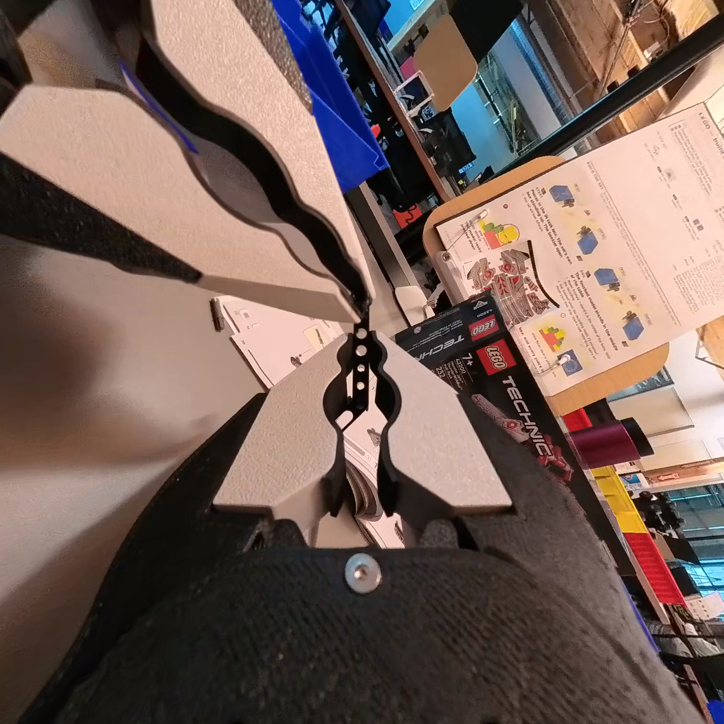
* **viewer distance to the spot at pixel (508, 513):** 0.06m
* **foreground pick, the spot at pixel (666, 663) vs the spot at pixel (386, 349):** the spot at pixel (386, 349)
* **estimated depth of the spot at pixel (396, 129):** 1.85m
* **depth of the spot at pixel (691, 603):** 3.68m
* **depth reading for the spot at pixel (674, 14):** 3.42m
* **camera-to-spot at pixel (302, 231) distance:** 0.11m
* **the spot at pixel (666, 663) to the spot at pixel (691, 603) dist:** 2.17m
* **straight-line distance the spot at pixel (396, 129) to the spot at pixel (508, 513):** 2.31m
